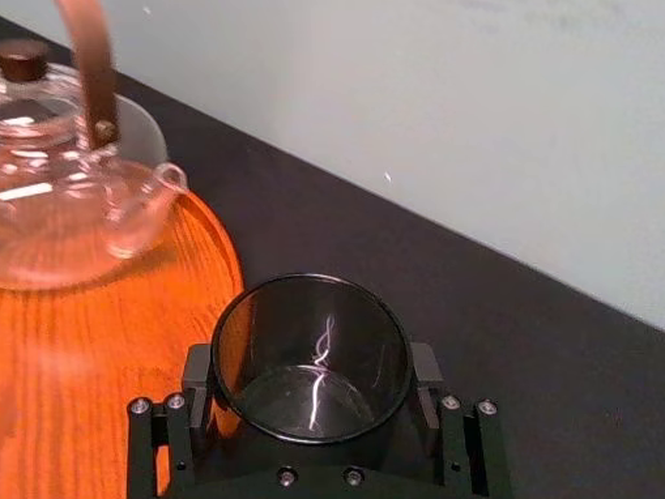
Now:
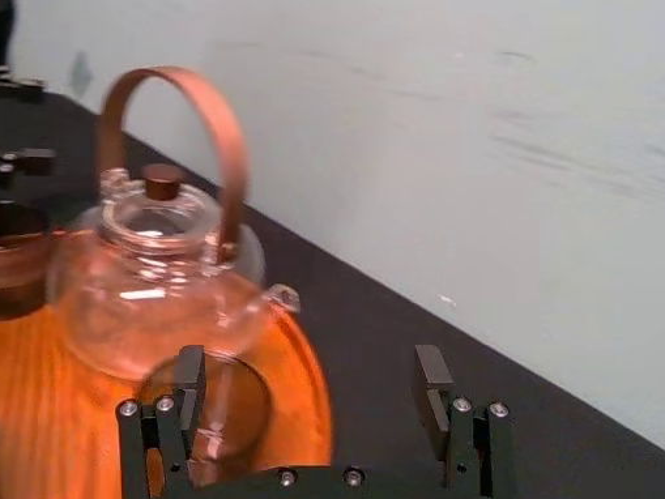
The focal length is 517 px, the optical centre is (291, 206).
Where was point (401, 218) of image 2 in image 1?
[334, 94]
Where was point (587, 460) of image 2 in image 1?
[531, 326]
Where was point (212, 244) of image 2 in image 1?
[83, 125]
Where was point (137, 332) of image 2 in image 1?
[13, 235]
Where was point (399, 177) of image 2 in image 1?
[327, 45]
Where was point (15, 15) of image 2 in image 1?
out of view
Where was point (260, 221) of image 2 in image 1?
[189, 117]
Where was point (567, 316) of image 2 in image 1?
[514, 181]
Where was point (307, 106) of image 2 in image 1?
out of view
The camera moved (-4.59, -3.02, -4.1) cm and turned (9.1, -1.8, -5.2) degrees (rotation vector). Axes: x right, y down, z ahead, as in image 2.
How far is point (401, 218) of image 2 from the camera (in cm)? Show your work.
In image 1: (334, 94)
Lens distortion: small
With the camera's turn undone = (334, 94) rotated by (-9.1, 1.8, 5.2) degrees = (355, 182)
Disparity in x = 355 - 401 = -46 px
Pixels from centre = 355 - 291 = 64 px
Depth = (focal length · move right - pixels from centre · move ahead) / disparity = (517 · (-4.59) - 64 · (-4.1)) / (-46) = (-2373.03 - (-262.4)) / (-46) = -2110.63 / (-46) = 45.9 cm
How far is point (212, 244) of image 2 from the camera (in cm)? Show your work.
In image 1: (83, 125)
Lens distortion: small
With the camera's turn undone = (83, 125) rotated by (-9.1, 1.8, 5.2) degrees = (109, 191)
Disparity in x = 109 - 212 = -103 px
Pixels from centre = 109 - 291 = -182 px
Depth = (focal length · move right - pixels from centre · move ahead) / disparity = (517 · (-4.59) - (-182) · (-4.1)) / (-103) = (-2373.03 - 746.2) / (-103) = -3119.23 / (-103) = 30.3 cm
